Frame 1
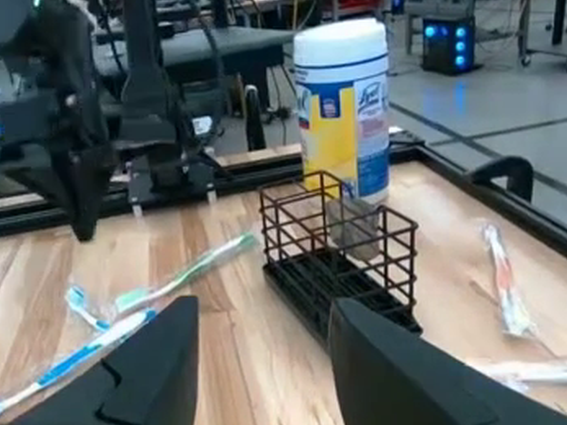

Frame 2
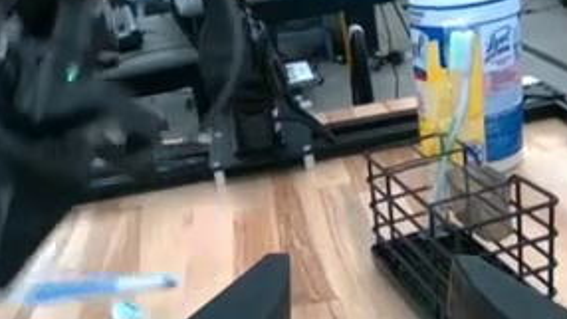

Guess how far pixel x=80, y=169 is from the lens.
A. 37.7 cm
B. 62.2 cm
A
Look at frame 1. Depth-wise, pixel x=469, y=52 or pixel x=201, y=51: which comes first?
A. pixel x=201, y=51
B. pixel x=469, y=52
A
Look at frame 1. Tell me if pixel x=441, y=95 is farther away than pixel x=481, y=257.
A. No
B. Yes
B
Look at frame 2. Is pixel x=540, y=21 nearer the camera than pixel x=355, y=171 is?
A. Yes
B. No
B
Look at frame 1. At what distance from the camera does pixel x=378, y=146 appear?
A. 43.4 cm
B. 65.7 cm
B
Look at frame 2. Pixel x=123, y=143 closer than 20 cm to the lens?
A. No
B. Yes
A
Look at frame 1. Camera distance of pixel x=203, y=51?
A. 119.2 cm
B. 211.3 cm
A
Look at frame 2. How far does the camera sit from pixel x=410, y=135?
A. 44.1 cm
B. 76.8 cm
B
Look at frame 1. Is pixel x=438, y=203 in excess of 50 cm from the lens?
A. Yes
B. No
A
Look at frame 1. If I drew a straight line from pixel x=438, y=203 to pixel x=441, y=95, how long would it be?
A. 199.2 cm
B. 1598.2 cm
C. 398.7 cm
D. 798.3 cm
C
